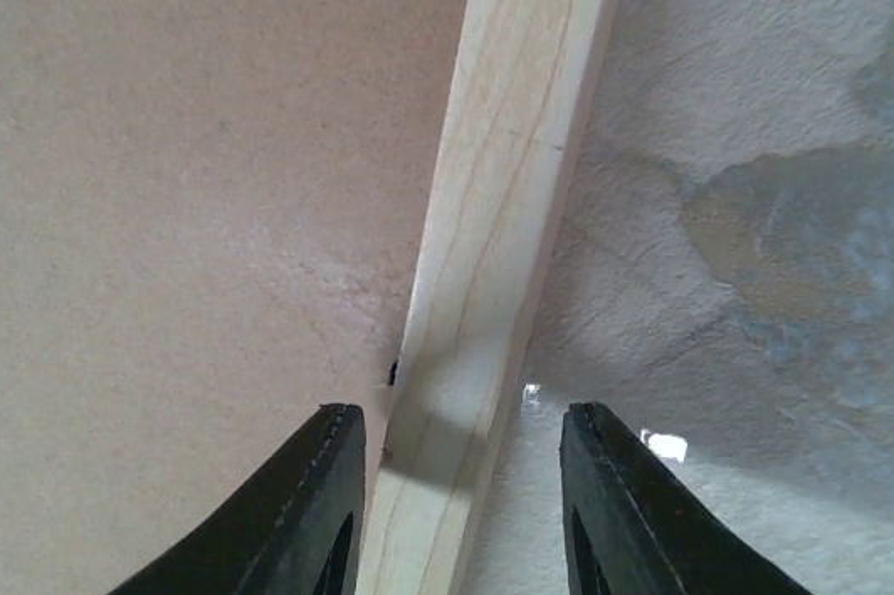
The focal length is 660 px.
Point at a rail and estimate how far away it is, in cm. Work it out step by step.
Location: (536, 64)
Opposite edges: (430, 195), (554, 225)
Apparent size = √((554 − 430)² + (225 − 195)²) = 128 px
True size ≈ 1.6 cm
Distance from the camera = focal length × true size ÷ apparent size = 660 × 1.6 ÷ 128 = 8.2 cm
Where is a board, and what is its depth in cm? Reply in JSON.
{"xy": [175, 115], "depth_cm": 11.1}
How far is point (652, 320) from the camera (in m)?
0.094
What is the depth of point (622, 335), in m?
0.096
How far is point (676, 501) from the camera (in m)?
0.063
